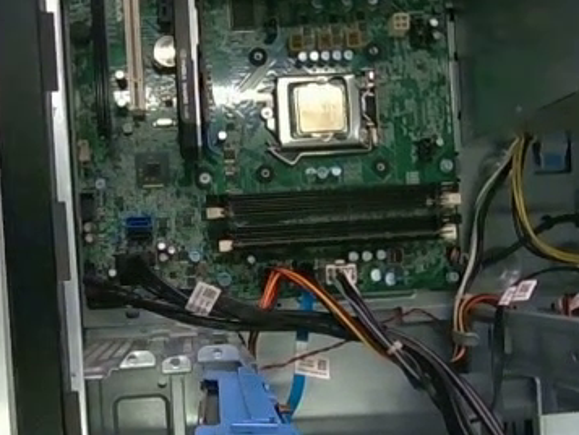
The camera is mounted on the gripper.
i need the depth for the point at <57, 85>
25.7 cm
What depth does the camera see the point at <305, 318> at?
36.7 cm
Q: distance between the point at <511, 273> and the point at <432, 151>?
9.7 cm
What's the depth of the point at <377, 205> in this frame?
42.6 cm
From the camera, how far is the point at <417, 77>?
44.4 cm
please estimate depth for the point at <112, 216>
40.2 cm
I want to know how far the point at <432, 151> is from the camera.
43.9 cm
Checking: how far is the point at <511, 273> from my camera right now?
44.5 cm
